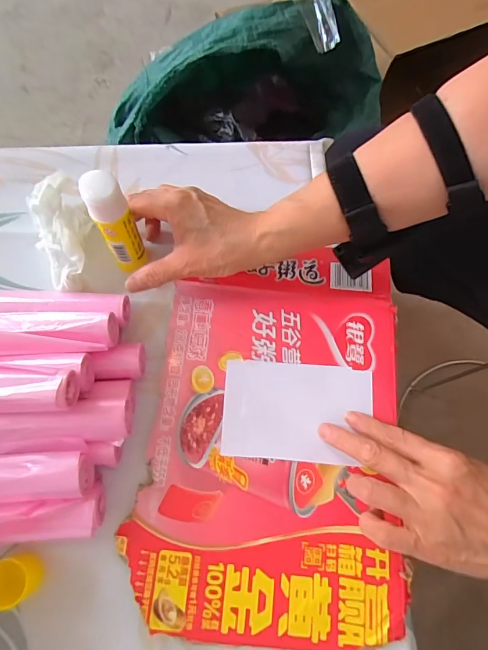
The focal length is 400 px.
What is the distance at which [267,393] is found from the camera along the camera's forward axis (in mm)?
343

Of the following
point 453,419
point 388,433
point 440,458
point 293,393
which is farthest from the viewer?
point 453,419

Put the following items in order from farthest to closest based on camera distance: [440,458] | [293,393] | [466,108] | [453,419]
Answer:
[453,419], [293,393], [440,458], [466,108]

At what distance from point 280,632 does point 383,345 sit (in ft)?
0.771

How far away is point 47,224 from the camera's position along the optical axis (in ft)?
1.176

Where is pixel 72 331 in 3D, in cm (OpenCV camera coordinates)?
(-13.3, 0.5, 31.3)

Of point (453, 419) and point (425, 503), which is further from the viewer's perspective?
point (453, 419)

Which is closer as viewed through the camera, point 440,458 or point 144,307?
point 440,458

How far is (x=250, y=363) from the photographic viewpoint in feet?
1.144

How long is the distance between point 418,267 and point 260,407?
0.233 meters

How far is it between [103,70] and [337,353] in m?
1.085

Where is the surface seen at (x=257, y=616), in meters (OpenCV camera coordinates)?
(0.010, 0.207, 0.286)

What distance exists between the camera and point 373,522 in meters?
0.266

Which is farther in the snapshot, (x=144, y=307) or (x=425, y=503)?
(x=144, y=307)

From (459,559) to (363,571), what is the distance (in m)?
0.073

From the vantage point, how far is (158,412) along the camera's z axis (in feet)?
1.085

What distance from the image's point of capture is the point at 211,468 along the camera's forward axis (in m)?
0.317

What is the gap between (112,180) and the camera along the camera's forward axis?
28.3cm

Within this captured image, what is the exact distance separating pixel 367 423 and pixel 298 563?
116 millimetres

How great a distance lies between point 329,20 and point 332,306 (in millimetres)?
369

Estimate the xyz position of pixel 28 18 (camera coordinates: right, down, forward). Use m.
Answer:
(-0.570, -0.813, 1.066)

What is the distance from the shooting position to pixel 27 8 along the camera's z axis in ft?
3.480

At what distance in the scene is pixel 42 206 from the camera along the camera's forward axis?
0.352m
